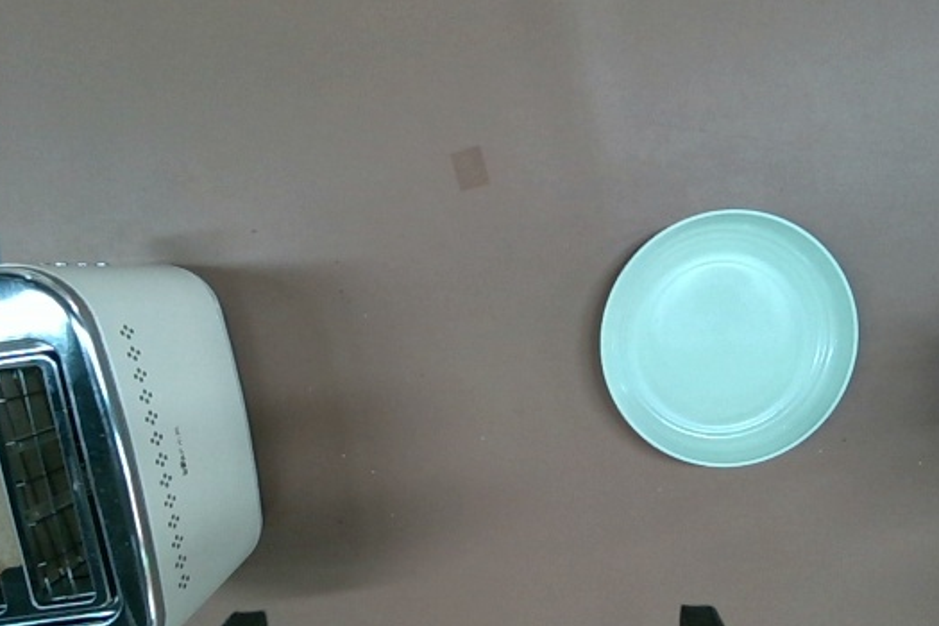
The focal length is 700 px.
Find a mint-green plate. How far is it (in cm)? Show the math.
Pixel: (728, 328)
Edge pixels: (601, 338), (857, 338)
Apparent size = 857 − 601 = 256 px
Real size ≈ 20.0 cm
Distance from the camera = focal length × real size / apparent size = 700 × 20.0 / 256 = 54.7 cm
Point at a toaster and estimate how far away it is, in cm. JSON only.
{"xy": [101, 483], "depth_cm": 38.5}
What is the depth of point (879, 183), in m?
0.539
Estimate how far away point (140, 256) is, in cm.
54.8
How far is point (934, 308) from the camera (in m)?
0.553
